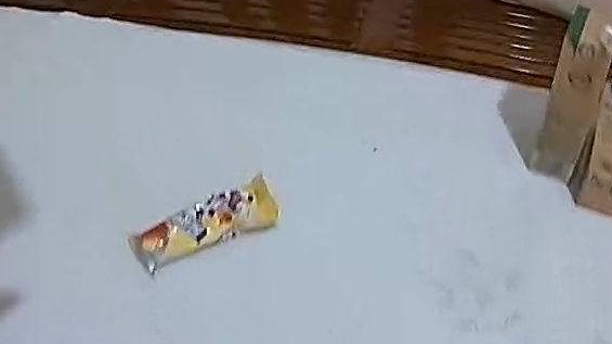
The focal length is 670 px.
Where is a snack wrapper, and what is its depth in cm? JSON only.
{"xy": [244, 209], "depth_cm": 46.3}
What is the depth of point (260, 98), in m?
0.592
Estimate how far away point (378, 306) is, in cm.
42.5
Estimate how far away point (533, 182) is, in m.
0.491
